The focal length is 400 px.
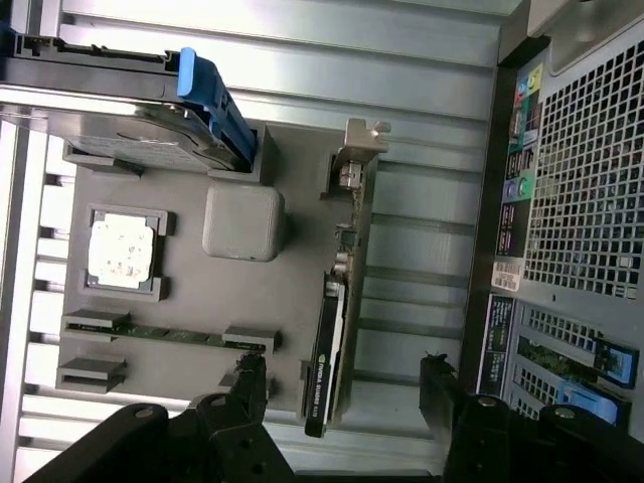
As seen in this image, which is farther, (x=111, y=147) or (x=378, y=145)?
(x=111, y=147)

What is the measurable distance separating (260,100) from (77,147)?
126 millimetres

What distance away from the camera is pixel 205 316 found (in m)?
0.29

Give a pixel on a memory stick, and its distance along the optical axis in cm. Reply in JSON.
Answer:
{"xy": [161, 331], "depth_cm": 27.6}

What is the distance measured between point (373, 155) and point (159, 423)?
5.42 inches

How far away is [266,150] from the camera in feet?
0.84

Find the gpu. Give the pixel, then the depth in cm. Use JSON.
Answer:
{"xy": [336, 311], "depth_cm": 21.4}

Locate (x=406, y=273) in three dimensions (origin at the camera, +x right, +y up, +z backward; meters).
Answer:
(0.063, -0.020, -0.296)

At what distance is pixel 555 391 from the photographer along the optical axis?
0.23 m

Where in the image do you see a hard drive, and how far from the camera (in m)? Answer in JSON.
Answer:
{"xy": [111, 137], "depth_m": 0.184}

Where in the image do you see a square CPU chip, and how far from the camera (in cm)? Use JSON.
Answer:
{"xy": [121, 253], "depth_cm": 27.1}

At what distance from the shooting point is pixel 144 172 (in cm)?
28.5

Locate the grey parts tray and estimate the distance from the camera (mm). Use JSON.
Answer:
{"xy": [271, 293], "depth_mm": 290}

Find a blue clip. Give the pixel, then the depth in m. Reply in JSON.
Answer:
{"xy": [211, 90], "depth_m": 0.141}

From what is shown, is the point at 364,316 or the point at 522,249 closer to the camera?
the point at 522,249

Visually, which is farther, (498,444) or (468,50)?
(468,50)

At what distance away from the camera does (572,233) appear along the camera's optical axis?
7.92 inches

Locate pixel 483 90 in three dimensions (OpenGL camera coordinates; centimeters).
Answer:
(12.0, 11.6, -29.1)

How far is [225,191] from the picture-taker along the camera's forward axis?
149 mm

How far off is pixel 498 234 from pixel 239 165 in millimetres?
182

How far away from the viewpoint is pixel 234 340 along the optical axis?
0.872 feet

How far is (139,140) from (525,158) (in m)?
0.23

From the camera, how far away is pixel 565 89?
21.8 centimetres
